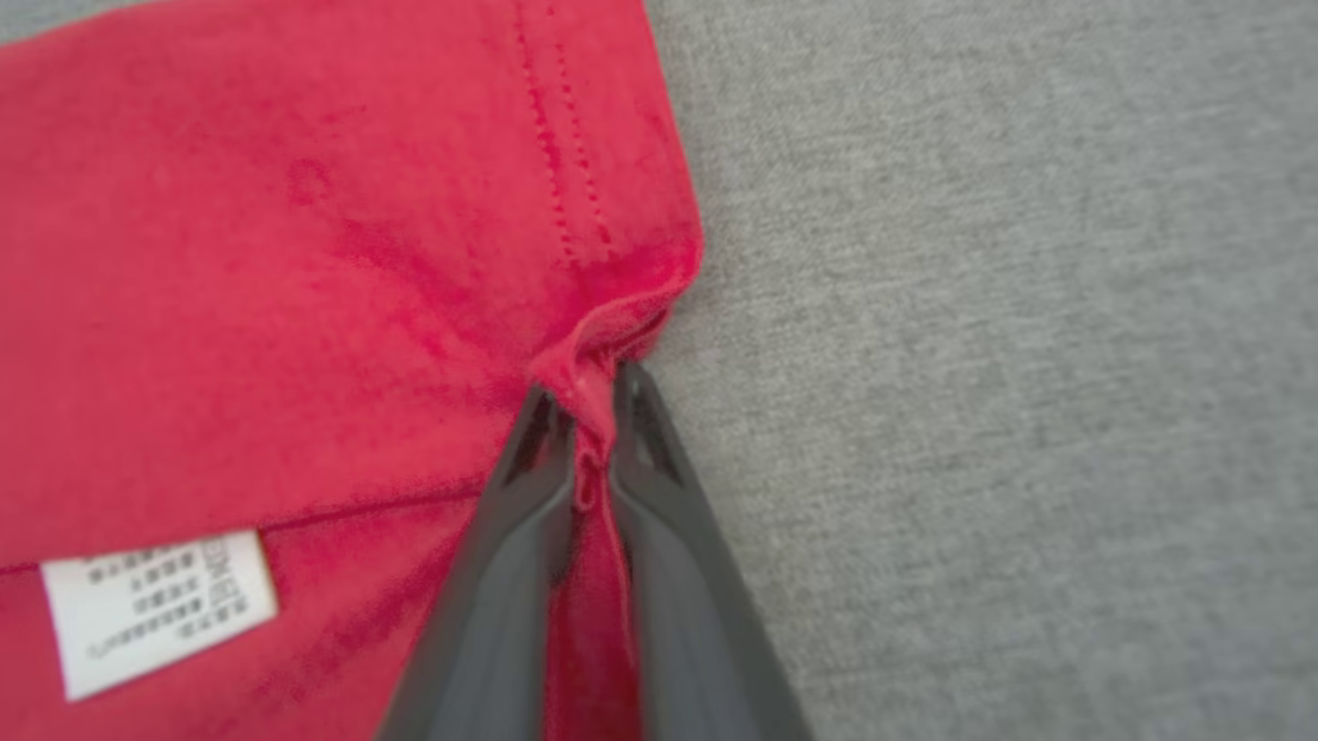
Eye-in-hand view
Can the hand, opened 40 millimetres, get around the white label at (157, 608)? Yes
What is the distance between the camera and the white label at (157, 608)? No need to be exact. 9 centimetres
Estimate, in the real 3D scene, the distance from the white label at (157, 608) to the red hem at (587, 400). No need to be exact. 6 centimetres
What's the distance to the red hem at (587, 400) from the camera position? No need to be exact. 9 centimetres
